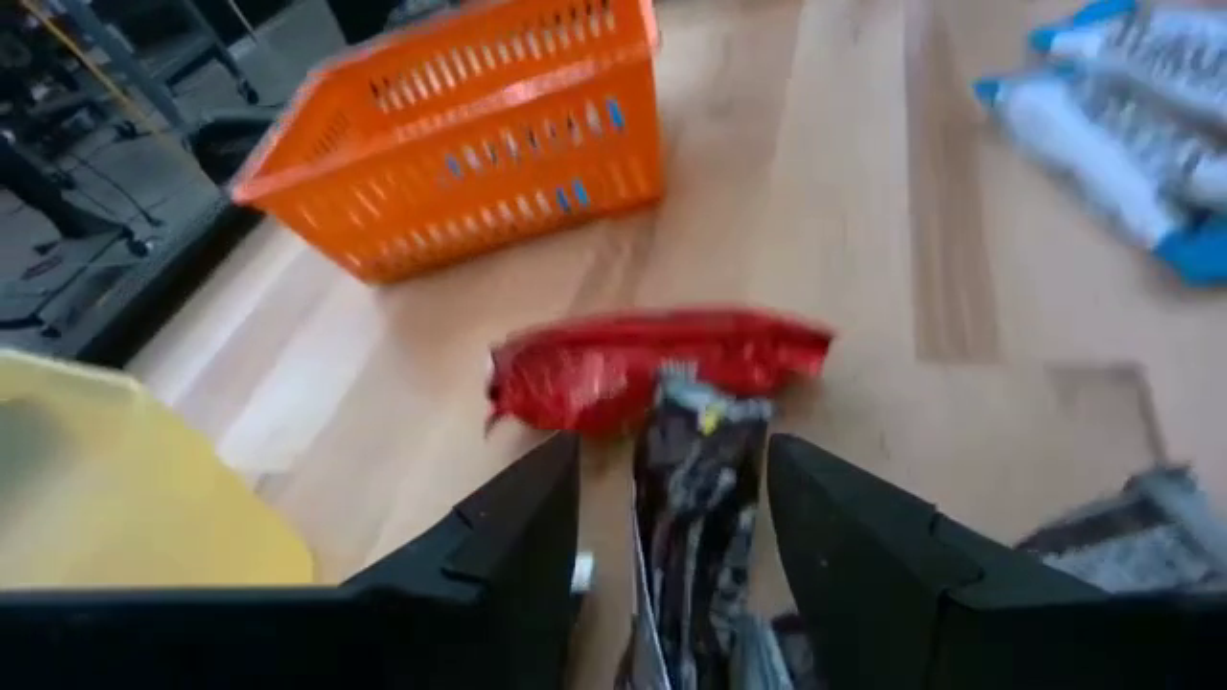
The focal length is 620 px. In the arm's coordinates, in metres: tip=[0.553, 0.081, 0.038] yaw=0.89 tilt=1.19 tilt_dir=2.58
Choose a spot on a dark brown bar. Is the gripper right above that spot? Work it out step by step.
Dark brown bar: at (693, 508)
Where the gripper would land: (697, 510)
Error right in the picture ≈ -0.001 m
Error up in the picture ≈ 0.001 m
Picture right, in the arm's axes = (cos(yaw), sin(yaw)) = (cos(0.89), sin(0.89)) = (0.629, 0.777)
Picture up, in the arm's axes = (-sin(yaw), cos(yaw)) = (-0.777, 0.629)
Move = error right × picture right + error up × picture up = -0.001 × (0.629, 0.777) + 0.001 × (-0.777, 0.629) = (-0.001, 0.000) m
Target = tip + move = (0.553, 0.081) + (-0.001, 0.000) = (0.552, 0.081) m
Length of the move = √((-0.001)² + 0.000²) = 0.001 m
Lined up (within 0.02 m)? 0.001 < 0.02, so yes
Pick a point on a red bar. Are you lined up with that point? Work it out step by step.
Red bar: at (652, 365)
Where the gripper would land: (697, 510)
Error right in the picture ≈ -0.006 m
Error up in the picture ≈ 0.038 m
Picture right, in the arm's axes = (cos(yaw), sin(yaw)) = (cos(0.89), sin(0.89)) = (0.629, 0.777)
Picture up, in the arm's axes = (-sin(yaw), cos(yaw)) = (-0.777, 0.629)
Move = error right × picture right + error up × picture up = -0.006 × (0.629, 0.777) + 0.038 × (-0.777, 0.629) = (-0.033, 0.019) m
Target = tip + move = (0.553, 0.081) + (-0.033, 0.019) = (0.520, 0.100) m
Length of the move = √((-0.033)² + 0.019²) = 0.038 m
Lined up (within 0.02 m)? 0.038 ≥ 0.02, so no
